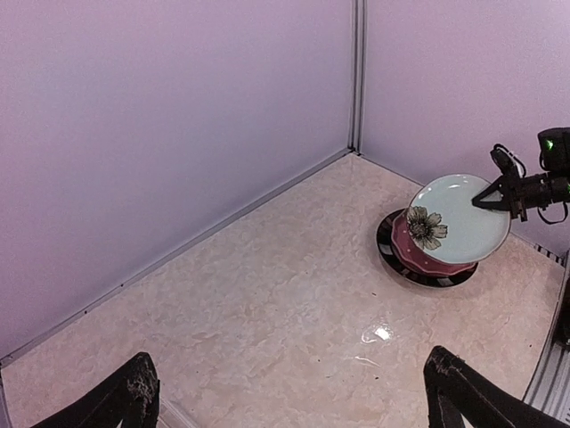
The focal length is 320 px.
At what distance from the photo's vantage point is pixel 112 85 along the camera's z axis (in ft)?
1.432

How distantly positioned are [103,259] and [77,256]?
2.31 inches

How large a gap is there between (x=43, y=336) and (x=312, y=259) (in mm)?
609

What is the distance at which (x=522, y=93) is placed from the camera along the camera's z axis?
53.1 centimetres

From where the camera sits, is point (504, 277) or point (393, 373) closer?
point (393, 373)

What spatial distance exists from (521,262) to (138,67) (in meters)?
0.872

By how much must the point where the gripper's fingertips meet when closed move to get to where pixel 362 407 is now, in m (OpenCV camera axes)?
(0.112, 0.237, 0.306)

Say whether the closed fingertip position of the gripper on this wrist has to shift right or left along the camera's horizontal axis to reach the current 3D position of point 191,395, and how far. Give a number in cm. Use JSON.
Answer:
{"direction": "left", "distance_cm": 15.2}

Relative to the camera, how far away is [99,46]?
1.273 feet

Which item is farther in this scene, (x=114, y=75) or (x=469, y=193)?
(x=469, y=193)

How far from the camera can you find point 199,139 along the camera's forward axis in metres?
0.610

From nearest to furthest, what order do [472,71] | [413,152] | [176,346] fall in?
[176,346], [472,71], [413,152]

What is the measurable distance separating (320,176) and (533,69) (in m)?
0.614

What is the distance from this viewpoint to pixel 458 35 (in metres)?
0.579

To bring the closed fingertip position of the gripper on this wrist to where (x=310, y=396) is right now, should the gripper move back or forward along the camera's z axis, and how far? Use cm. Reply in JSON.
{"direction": "forward", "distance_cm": 32.9}

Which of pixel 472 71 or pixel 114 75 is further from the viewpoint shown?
pixel 472 71

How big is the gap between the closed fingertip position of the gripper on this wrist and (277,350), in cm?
42.8

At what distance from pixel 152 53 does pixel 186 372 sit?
21.24 inches

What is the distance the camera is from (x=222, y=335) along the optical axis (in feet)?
1.676

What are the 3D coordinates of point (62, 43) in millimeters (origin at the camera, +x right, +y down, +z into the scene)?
(-339, -260, 343)

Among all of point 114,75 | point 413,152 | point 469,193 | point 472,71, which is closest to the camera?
point 114,75

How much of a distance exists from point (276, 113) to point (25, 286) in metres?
0.670

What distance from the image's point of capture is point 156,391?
0.305ft

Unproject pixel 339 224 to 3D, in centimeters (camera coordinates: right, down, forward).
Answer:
(12.1, 2.2, 70.7)

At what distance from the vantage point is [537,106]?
515mm

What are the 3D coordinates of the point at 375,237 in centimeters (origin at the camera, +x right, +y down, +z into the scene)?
(19.5, 5.0, 66.9)

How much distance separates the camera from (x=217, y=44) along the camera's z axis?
533mm
